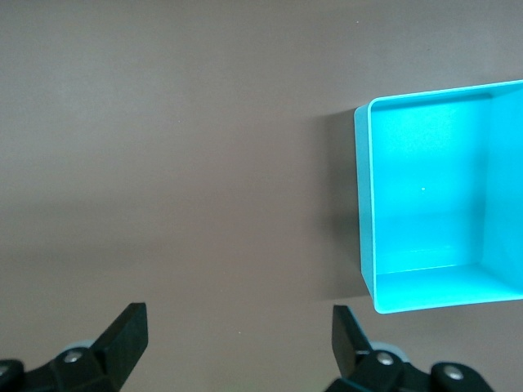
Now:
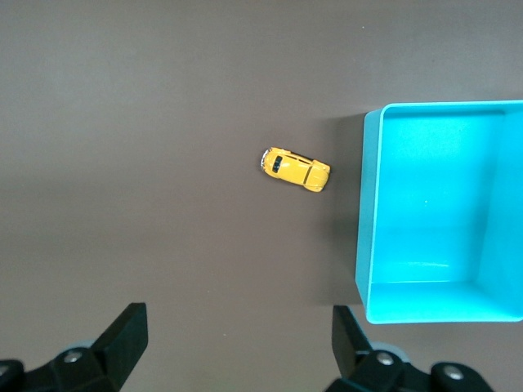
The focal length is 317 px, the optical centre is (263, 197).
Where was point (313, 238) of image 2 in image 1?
[315, 234]
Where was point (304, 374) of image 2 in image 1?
[319, 371]
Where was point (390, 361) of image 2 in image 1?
on the gripper
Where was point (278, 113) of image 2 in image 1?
[270, 115]
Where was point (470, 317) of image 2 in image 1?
[476, 298]
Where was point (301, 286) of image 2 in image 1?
[308, 283]
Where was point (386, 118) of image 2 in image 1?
[373, 112]
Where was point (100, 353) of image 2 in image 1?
on the gripper
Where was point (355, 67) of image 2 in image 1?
[341, 64]
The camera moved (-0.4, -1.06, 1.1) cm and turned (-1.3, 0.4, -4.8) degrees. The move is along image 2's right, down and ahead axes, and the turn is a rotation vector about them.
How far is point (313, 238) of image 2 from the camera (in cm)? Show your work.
Same point in image 1: (315, 234)
Lens distortion: small
Without the rotation = (315, 234) rotated by (1.3, -0.4, 4.8) degrees = (310, 231)
Disparity in y = 231 − 238 = -7 px, too small to triangulate
Depth by eye ≈ 55.1 cm
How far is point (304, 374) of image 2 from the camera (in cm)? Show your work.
Same point in image 1: (319, 371)
Lens distortion: small
Without the rotation = (319, 371) rotated by (1.3, -0.4, 4.8) degrees = (302, 365)
Disparity in y = 365 − 374 = -9 px, too small to triangulate
Depth by eye ≈ 62.4 cm
